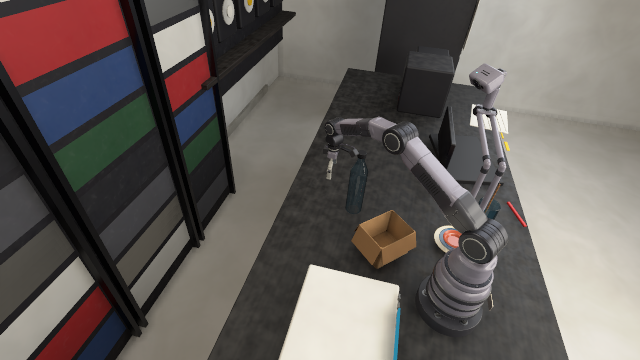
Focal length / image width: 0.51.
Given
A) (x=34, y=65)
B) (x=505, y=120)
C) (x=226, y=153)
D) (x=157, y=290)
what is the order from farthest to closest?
(x=226, y=153) > (x=505, y=120) > (x=157, y=290) > (x=34, y=65)

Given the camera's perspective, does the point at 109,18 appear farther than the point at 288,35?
No

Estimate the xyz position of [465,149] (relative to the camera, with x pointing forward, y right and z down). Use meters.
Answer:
(1.816, 0.783, -0.164)

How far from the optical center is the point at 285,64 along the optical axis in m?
4.416

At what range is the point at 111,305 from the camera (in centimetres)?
162.1

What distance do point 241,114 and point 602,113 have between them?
406.6cm

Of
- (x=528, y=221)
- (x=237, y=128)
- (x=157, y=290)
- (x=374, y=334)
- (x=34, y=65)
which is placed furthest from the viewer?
(x=237, y=128)

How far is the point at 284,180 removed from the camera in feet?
9.481

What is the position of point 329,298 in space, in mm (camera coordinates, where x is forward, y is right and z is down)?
(1031, 29, 362)

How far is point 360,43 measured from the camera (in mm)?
4023

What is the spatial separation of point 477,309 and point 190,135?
1720 mm

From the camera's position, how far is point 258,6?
2.632 metres

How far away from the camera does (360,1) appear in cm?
374.3

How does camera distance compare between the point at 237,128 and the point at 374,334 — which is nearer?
the point at 374,334

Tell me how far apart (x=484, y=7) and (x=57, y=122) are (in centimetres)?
384.6

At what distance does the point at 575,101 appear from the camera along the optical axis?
3847mm

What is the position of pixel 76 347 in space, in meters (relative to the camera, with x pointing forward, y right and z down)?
(1.457, -1.051, 0.723)

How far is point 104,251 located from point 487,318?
5.000 feet

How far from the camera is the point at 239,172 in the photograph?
115.79 inches

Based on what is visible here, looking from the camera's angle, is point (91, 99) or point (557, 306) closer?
point (91, 99)

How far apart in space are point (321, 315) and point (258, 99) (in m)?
3.307

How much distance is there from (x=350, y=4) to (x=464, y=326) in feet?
12.030

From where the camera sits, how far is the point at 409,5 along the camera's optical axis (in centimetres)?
274.3
